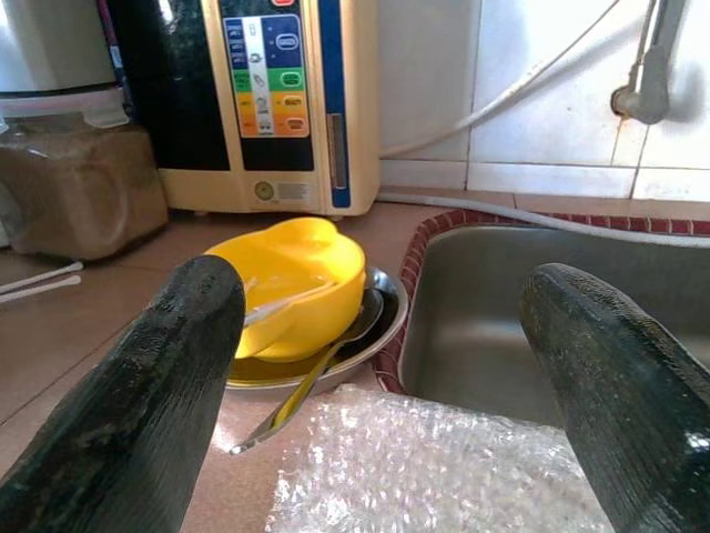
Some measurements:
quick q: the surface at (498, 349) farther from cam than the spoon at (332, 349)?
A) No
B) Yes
B
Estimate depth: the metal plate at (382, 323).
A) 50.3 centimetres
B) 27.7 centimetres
B
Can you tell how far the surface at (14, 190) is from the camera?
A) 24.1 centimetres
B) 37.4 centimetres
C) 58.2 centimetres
B
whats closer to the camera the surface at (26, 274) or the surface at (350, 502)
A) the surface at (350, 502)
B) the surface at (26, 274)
A
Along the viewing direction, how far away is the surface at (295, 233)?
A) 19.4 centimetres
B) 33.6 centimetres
B
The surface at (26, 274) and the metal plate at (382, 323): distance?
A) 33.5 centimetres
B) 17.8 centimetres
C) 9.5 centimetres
A
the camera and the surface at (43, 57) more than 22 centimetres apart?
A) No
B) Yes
B
